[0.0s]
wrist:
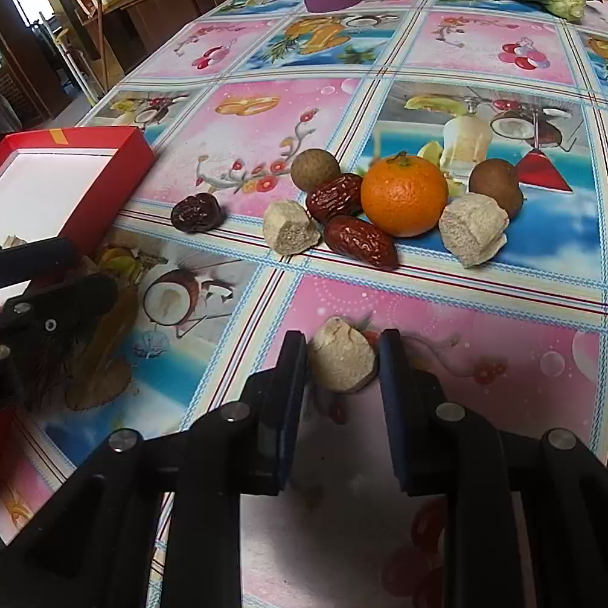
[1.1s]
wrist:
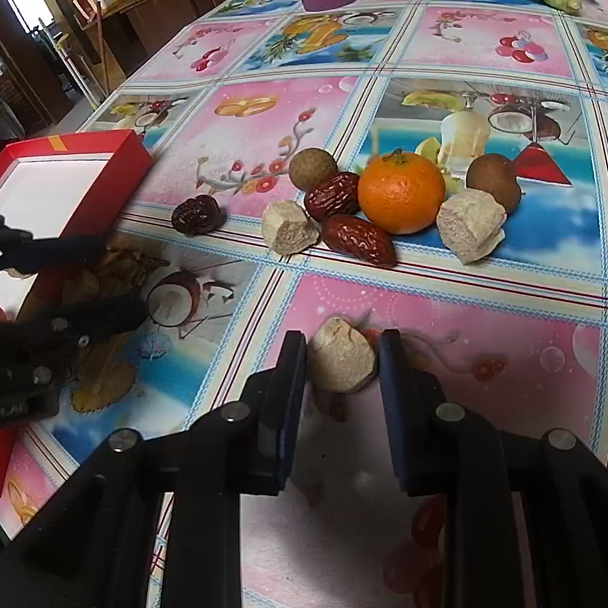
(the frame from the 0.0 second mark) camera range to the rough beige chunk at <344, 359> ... 0.116 m
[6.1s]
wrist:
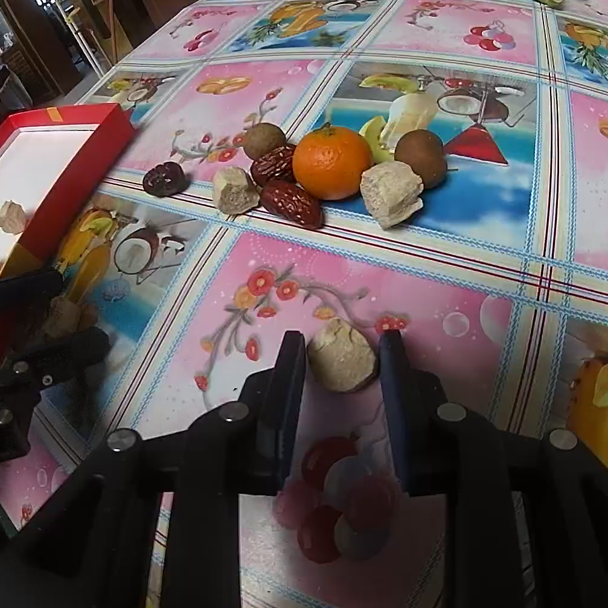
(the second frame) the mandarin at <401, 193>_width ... 0.033 m
